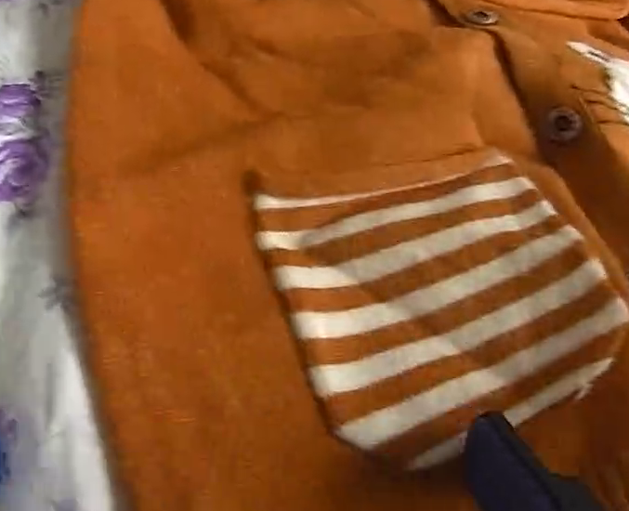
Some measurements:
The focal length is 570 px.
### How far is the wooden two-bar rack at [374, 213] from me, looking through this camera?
I don't see the wooden two-bar rack anywhere in the frame.

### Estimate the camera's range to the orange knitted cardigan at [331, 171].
147 mm, roughly.

